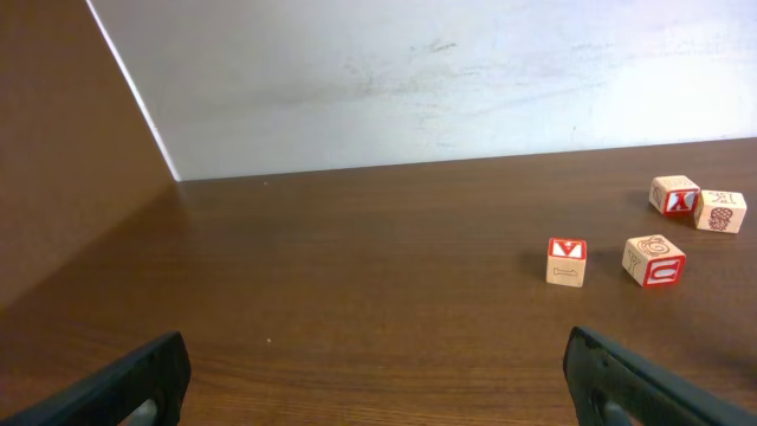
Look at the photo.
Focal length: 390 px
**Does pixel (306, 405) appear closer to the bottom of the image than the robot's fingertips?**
yes

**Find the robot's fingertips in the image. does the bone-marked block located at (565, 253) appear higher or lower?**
higher

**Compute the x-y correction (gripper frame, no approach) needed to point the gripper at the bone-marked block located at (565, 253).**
16.2 cm to the right, 10.5 cm down

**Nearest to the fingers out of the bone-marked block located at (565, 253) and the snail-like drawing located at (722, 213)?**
bone-marked block

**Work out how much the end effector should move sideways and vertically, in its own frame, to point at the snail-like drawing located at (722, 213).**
32.2 cm to the right, 8.5 cm down

